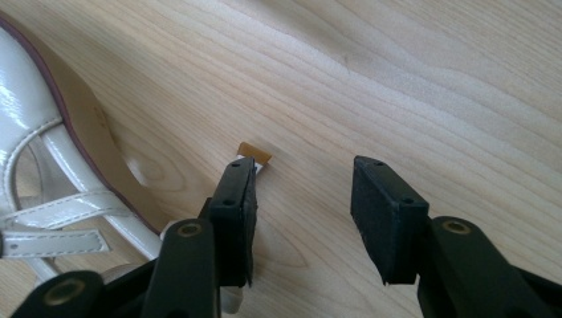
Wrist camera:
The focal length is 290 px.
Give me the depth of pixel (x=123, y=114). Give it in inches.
That's 6.3in.

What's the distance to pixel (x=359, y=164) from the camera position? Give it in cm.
Roughly 9.5cm from the viewpoint.

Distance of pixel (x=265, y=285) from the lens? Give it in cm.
15.2cm, roughly.

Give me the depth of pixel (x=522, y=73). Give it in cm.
I'd say 14.5cm.

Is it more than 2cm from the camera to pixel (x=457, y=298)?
yes

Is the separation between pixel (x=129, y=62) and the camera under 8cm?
no

